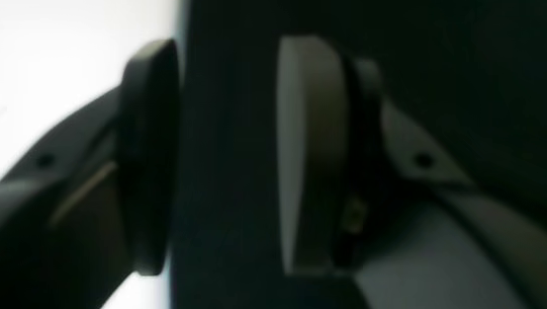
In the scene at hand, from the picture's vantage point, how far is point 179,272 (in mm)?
203

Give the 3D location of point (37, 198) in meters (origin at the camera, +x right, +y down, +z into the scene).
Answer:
(-0.033, 0.006, 0.075)

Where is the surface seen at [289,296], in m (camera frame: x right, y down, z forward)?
(0.006, 0.053, 0.212)

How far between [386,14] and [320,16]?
33mm

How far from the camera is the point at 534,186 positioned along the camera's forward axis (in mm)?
247

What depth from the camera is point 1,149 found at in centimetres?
19.5

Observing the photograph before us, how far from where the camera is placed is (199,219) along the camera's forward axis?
210 millimetres

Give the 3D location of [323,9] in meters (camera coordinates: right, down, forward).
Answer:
(0.021, -0.064, 0.238)

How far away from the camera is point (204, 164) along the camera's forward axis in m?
0.216

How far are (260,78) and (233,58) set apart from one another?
0.015 metres

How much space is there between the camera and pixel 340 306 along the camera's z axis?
21.7 centimetres

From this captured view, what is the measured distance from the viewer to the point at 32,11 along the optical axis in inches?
8.35

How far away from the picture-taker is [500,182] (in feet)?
0.791

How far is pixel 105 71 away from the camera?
0.701 ft

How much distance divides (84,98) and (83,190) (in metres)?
0.138
